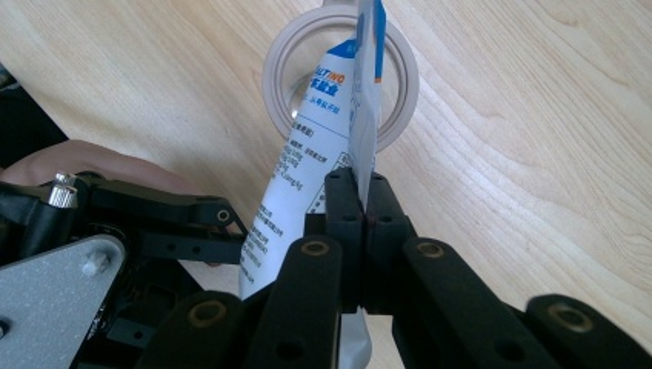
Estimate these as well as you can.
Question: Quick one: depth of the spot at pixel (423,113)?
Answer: around 262 millimetres

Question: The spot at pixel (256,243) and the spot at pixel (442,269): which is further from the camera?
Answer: the spot at pixel (256,243)

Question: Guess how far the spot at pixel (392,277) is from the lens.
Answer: around 81 millimetres

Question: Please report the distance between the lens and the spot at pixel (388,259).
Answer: around 81 millimetres

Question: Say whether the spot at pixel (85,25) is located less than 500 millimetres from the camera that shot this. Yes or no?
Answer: yes

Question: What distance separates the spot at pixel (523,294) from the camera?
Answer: around 268 millimetres

